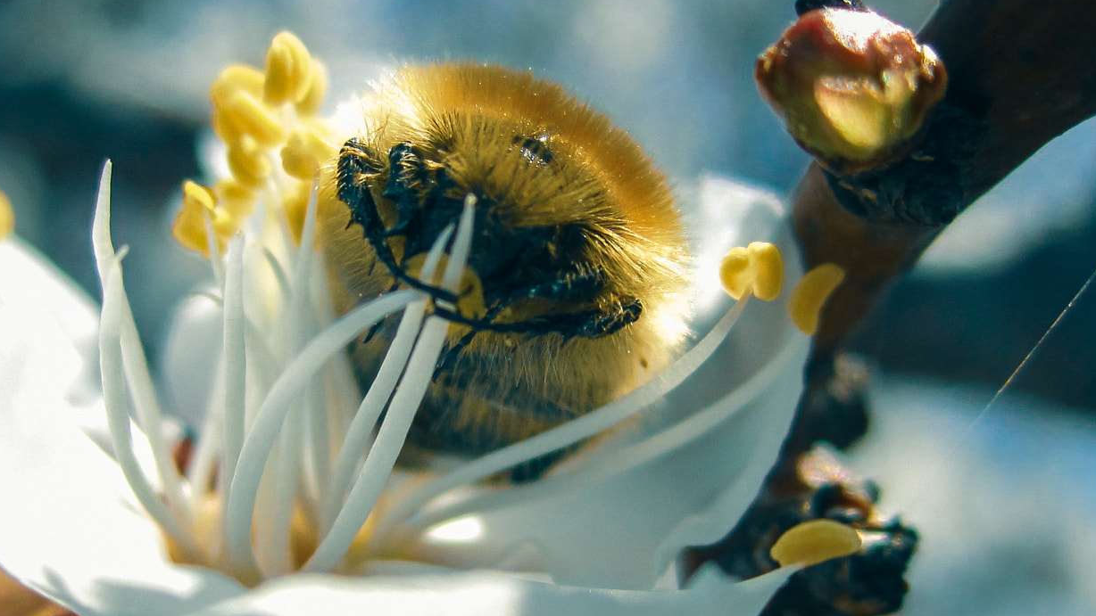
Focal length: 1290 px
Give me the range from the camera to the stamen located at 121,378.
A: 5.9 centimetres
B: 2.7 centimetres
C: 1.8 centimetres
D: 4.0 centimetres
D
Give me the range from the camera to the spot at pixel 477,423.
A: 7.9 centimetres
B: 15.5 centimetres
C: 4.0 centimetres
C
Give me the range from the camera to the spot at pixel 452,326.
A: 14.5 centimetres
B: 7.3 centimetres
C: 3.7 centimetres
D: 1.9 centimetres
C
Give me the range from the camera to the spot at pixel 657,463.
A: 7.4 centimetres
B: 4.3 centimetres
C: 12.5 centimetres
B
